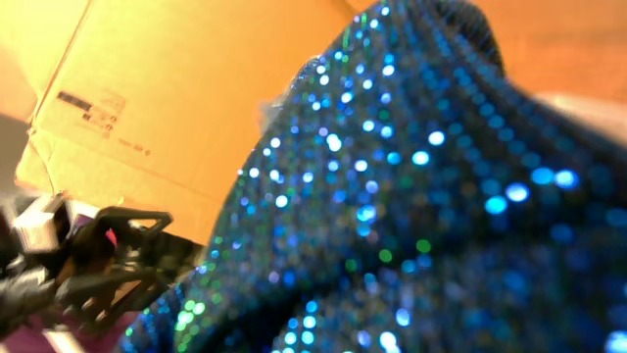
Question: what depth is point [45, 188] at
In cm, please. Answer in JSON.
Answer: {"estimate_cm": 77.3}

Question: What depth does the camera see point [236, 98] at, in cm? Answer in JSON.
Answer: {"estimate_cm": 90.0}

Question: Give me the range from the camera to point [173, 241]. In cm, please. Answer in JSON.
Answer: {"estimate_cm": 93.2}

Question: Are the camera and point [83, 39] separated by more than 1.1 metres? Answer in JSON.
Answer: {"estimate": false}

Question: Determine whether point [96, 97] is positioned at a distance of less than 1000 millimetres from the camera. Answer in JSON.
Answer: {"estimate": true}

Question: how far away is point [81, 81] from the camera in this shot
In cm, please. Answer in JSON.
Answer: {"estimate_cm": 75.6}

